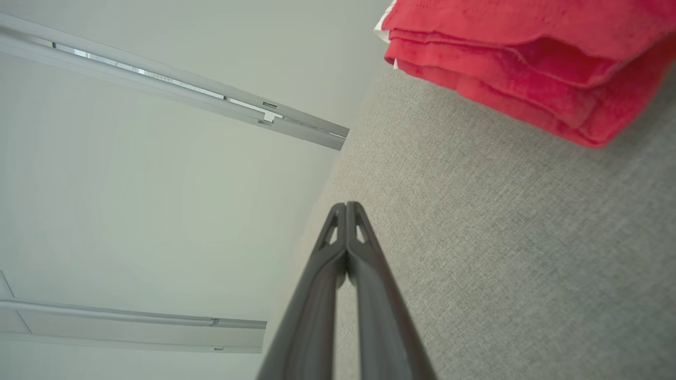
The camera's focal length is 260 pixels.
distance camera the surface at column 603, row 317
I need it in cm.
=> Estimated at 9.6 cm.
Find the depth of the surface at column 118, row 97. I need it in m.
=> About 0.550 m from the camera.
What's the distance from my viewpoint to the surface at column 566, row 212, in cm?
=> It's about 11.3 cm away.
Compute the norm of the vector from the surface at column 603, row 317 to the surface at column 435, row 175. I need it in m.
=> The distance is about 0.114 m.
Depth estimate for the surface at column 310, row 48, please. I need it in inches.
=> The surface at column 310, row 48 sits about 22.9 in away.
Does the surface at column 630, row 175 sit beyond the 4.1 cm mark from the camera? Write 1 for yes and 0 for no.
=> 1
